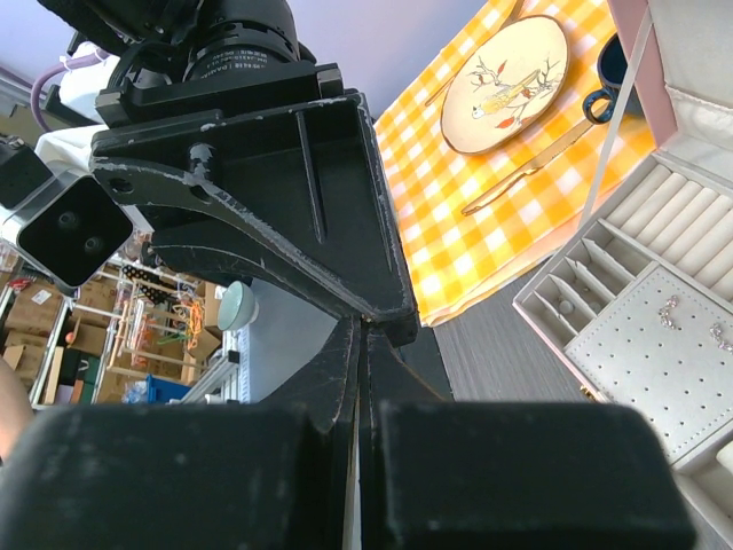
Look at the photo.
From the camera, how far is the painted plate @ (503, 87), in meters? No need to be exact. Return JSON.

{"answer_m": 0.61}

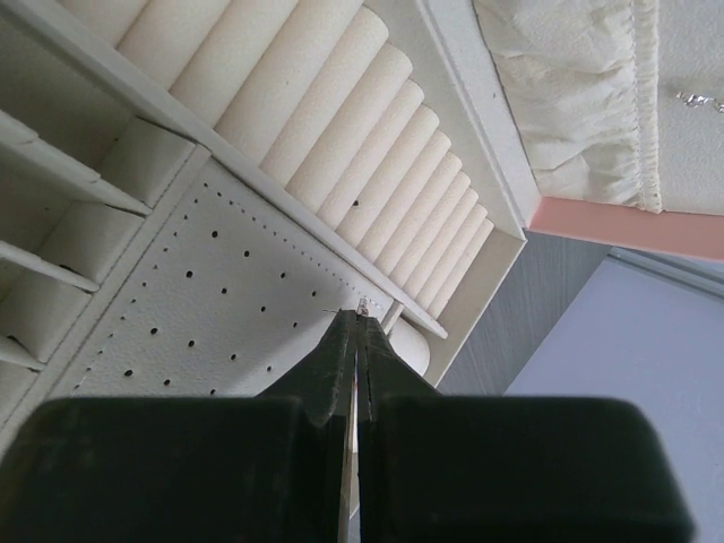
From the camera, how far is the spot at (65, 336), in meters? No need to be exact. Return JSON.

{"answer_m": 0.09}

